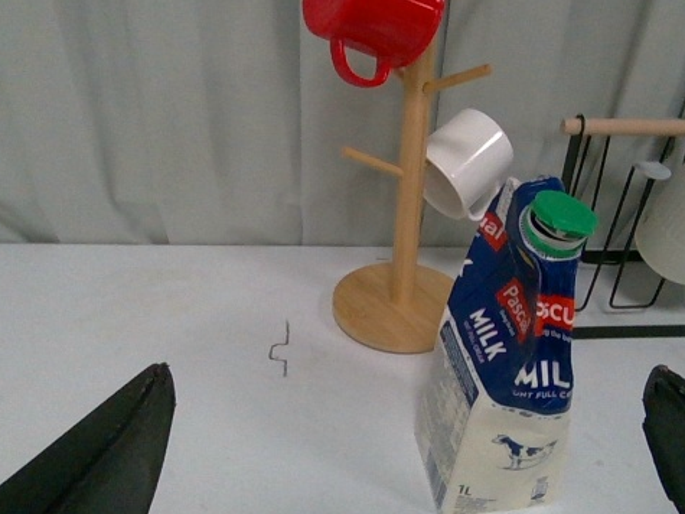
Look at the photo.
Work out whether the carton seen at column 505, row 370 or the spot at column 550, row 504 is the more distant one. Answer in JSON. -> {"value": "spot at column 550, row 504"}
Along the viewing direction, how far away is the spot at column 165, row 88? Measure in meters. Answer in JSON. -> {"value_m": 0.51}
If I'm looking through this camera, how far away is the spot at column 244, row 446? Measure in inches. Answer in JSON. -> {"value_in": 16}
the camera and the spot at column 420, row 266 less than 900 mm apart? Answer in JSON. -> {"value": true}
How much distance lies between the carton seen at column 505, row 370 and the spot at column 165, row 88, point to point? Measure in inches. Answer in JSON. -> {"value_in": 15}
